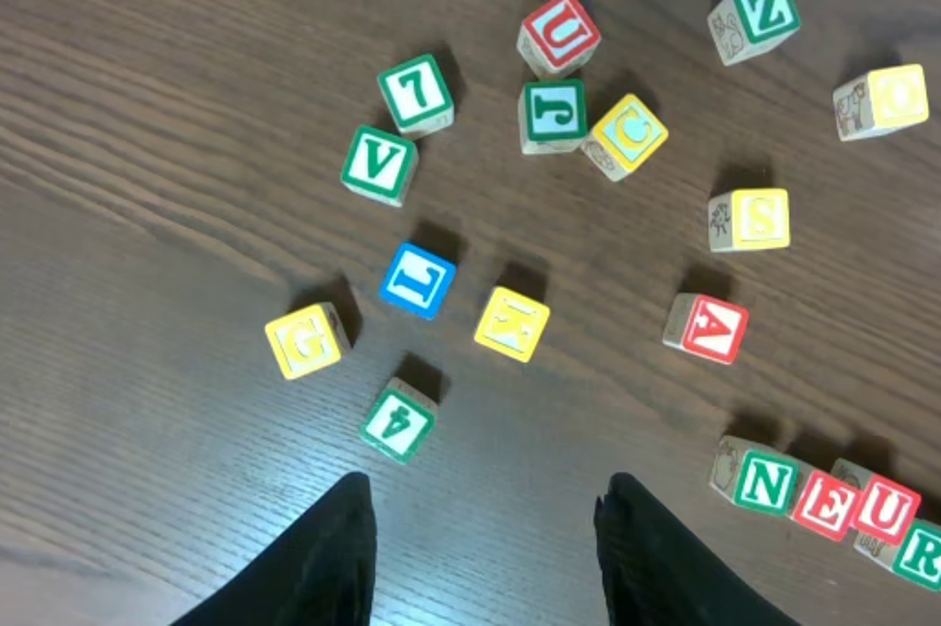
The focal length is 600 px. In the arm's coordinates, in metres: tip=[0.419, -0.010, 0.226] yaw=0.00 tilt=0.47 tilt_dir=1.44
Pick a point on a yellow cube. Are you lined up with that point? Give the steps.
Yellow cube: pixel (517, 315)
Where the gripper would land: (451, 360)
Offset right in the picture ≈ 0.032 m
Offset up in the picture ≈ 0.026 m
Picture right, in the arm's axes = (cos(yaw), sin(yaw)) = (cos(0.00), sin(0.00)) = (1.000, 0.000)
Picture up, in the arm's axes = (-sin(yaw), cos(yaw)) = (0.000, 1.000)
Move = offset right * picture right + offset up * picture up = 0.032 * (1.000, 0.000) + 0.026 * (0.000, 1.000) = (0.032, 0.026) m
Goal = tip + move = (0.419, -0.010) + (0.032, 0.026) = (0.451, 0.016) m
Distance to move = sqrt(0.032^2 + 0.026^2) = 0.041 m
Lined up (within 0.02 m)? 0.041 >= 0.02, so no
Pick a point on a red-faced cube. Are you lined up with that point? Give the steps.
Red-faced cube: pixel (557, 33)
Where the gripper would land: (451, 360)
Offset right in the picture ≈ 0.051 m
Offset up in the picture ≈ 0.167 m
Picture right, in the arm's axes = (cos(yaw), sin(yaw)) = (cos(0.00), sin(0.00)) = (1.000, 0.000)
Picture up, in the arm's axes = (-sin(yaw), cos(yaw)) = (0.000, 1.000)
Move = offset right * picture right + offset up * picture up = 0.051 * (1.000, 0.000) + 0.167 * (0.000, 1.000) = (0.051, 0.167) m
Goal = tip + move = (0.419, -0.010) + (0.051, 0.167) = (0.470, 0.157) m
Distance to move = sqrt(0.051^2 + 0.167^2) = 0.175 m
Lined up (within 0.02 m)? 0.175 >= 0.02, so no
